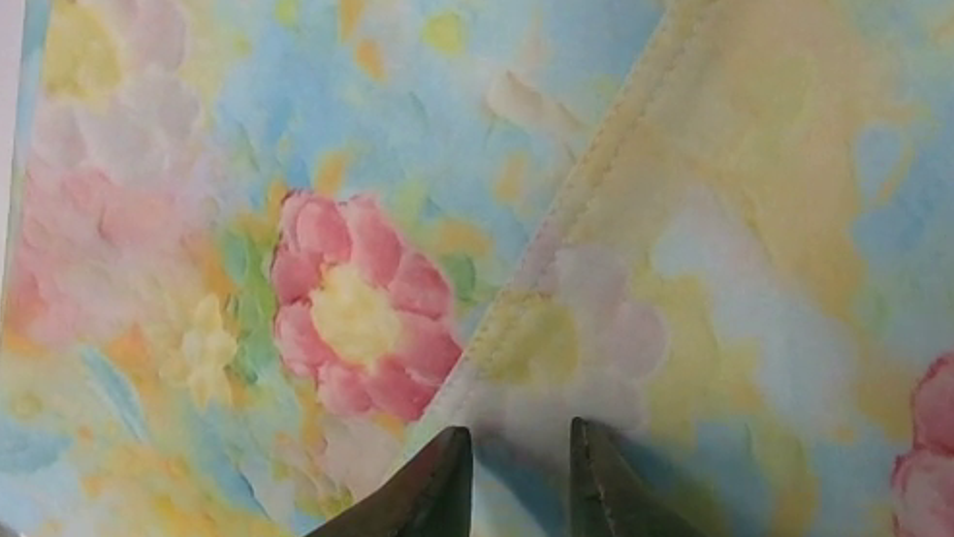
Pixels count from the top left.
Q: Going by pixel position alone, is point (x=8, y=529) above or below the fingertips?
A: below
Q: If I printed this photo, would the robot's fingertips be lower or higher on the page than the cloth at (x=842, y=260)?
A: lower
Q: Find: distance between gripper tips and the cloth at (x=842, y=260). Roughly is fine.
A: 3 in
